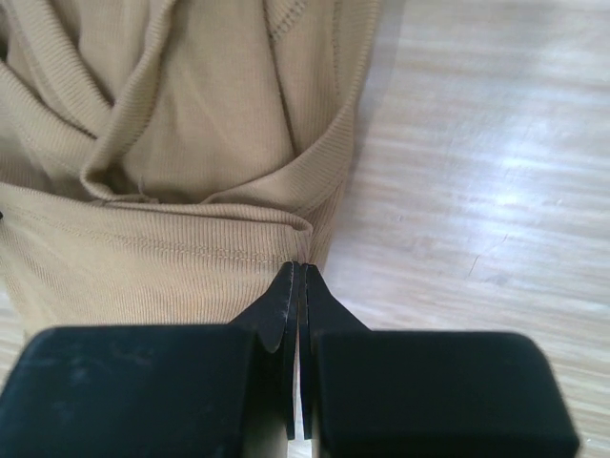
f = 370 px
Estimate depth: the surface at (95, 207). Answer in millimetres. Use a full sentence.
The camera sees the surface at (95, 207) at a depth of 163 mm.
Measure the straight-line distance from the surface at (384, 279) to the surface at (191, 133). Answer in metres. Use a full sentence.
The vector from the surface at (384, 279) to the surface at (191, 133) has a length of 0.109 m.
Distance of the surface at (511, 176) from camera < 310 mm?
Yep.
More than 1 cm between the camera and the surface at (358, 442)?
Yep.
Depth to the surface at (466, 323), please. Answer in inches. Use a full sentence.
The estimated depth of the surface at (466, 323) from the camera is 6.8 in.
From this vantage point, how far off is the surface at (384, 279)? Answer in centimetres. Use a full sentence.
From the lens, the surface at (384, 279) is about 17.4 cm away.
